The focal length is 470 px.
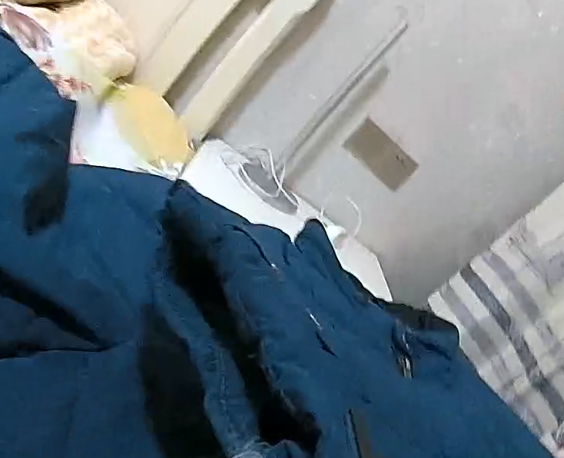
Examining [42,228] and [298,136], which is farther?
[298,136]

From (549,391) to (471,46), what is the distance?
777 mm

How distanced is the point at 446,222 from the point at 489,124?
280 millimetres

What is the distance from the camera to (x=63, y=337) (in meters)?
0.145

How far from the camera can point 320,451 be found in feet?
0.288

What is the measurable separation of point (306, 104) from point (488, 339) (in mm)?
653

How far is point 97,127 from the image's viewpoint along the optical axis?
0.338 metres

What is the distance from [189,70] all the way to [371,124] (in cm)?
43.4

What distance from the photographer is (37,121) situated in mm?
178

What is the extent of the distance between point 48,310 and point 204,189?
684 mm

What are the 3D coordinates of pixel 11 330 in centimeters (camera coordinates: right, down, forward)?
(-8.8, 2.9, 13.2)

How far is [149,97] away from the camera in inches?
36.59

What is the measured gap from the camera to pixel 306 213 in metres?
1.071

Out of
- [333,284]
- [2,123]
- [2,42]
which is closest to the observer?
[2,123]

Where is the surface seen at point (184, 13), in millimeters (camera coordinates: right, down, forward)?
(-211, -474, 940)

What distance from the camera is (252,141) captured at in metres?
1.102

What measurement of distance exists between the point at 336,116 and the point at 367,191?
0.204 m

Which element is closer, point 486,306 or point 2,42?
point 2,42

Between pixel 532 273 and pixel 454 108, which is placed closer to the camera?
pixel 532 273

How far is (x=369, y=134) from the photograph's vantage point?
1.098 m

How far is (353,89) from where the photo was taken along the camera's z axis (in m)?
1.054

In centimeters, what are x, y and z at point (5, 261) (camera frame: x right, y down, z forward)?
(-8.8, 0.7, 13.2)

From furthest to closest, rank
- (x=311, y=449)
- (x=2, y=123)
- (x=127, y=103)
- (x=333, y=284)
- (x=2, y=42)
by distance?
1. (x=127, y=103)
2. (x=333, y=284)
3. (x=2, y=42)
4. (x=2, y=123)
5. (x=311, y=449)
